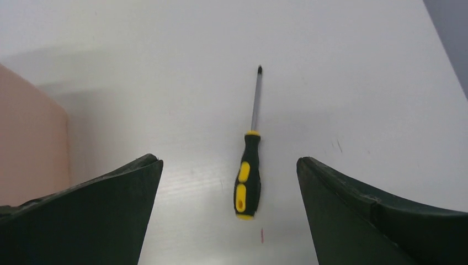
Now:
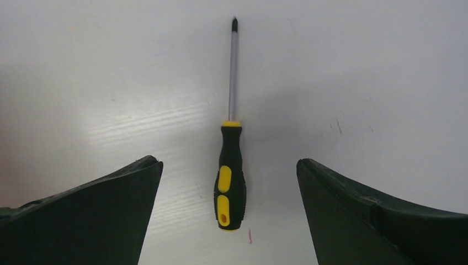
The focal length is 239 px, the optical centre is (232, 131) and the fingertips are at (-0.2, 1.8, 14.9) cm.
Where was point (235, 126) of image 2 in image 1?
[256, 135]
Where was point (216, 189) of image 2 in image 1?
[237, 181]
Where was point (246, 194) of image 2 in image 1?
[260, 190]
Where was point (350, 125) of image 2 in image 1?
[349, 146]
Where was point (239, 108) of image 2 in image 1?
[260, 125]
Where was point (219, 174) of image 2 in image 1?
[240, 170]
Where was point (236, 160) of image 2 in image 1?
[254, 160]
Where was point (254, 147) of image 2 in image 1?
[270, 155]
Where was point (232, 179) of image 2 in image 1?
[250, 173]
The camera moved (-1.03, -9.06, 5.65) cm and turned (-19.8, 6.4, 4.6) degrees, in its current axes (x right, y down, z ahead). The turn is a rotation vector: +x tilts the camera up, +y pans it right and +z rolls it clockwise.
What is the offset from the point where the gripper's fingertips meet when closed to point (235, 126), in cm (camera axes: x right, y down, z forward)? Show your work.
In image 1: (256, 135)
Lens distortion: small
Corrected for the turn = (256, 135) rotated by (19.8, -6.4, -4.6) degrees = (226, 49)
Parallax in y = 49 - 126 = -77 px
Pixels from centre = 49 - 131 = -82 px
Depth = (focal length * move down - pixels from centre * move ahead) / parallax = (239 * (-9.06) - (-82) * 5.65) / (-77) = (-2165.34 - (-463.3)) / (-77) = -1702.04 / (-77) = 22.1 cm
Right of the camera = (x - centre x) * depth / focal length = (235 - 232) * 22.1 / 239 = 0.3 cm
Down from the camera = (y - centre y) * depth / focal length = (126 - 131) * 22.1 / 239 = -0.5 cm
Offset = (right, down, depth) - fingertips = (0.3, -0.5, 22.1) - (-0.2, 1.8, 14.9) = (0.5, -2.3, 7.2) cm
Would the fingertips close on that exact spot? no
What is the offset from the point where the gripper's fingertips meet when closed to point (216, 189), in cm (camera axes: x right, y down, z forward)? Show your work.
In image 1: (237, 181)
Lens distortion: small
Corrected for the turn = (237, 181) rotated by (19.8, -6.4, -4.6) degrees = (211, 98)
Parallax in y = 98 - 189 = -91 px
Pixels from centre = 98 - 131 = -33 px
Depth = (focal length * move down - pixels from centre * move ahead) / parallax = (239 * (-9.06) - (-33) * 5.65) / (-91) = (-2165.34 - (-186.45)) / (-91) = -1978.89 / (-91) = 21.7 cm
Right of the camera = (x - centre x) * depth / focal length = (216 - 232) * 21.7 / 239 = -1.5 cm
Down from the camera = (y - centre y) * depth / focal length = (189 - 131) * 21.7 / 239 = 5.3 cm
Offset = (right, down, depth) - fingertips = (-1.5, 5.3, 21.7) - (-0.2, 1.8, 14.9) = (-1.3, 3.5, 6.8) cm
Would the fingertips close on that exact spot? no
